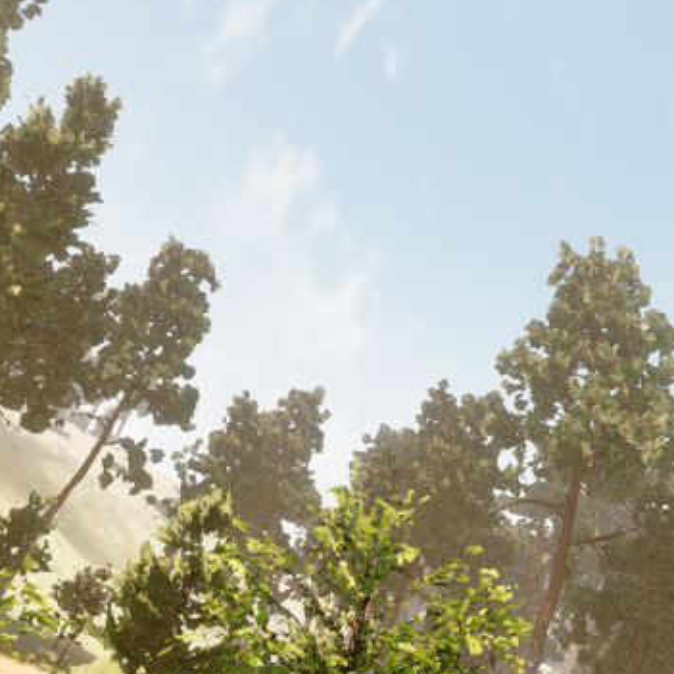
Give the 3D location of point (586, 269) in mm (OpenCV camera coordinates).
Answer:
(25220, -6277, 62123)

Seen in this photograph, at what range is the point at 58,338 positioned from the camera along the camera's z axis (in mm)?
40505

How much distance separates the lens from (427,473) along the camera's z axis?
5909 centimetres

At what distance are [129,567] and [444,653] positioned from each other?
15748mm

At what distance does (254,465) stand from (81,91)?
99.1 feet

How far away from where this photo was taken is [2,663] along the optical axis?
28.0m

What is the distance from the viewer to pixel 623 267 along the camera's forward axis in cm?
6075

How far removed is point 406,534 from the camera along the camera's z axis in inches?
1913

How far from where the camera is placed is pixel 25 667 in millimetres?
28908

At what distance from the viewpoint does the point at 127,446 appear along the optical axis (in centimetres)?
4542

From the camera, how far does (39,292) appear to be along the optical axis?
38016 millimetres

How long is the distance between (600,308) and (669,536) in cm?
2152

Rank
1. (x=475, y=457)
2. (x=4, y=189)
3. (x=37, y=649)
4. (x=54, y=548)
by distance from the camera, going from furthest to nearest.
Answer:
(x=54, y=548) → (x=475, y=457) → (x=4, y=189) → (x=37, y=649)

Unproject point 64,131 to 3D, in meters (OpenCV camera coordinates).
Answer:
(-16.58, -12.13, 40.69)

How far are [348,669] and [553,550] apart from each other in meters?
62.1

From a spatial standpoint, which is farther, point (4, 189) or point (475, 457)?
point (475, 457)

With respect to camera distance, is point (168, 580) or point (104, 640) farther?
point (168, 580)

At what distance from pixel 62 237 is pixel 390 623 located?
40.5 meters

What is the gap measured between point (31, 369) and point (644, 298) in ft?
168

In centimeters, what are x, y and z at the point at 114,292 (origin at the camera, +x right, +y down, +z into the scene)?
(-1586, -273, 4578)

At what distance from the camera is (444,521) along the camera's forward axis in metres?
54.1

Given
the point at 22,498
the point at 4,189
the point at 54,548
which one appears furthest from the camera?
the point at 22,498

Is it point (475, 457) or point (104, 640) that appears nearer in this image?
point (104, 640)
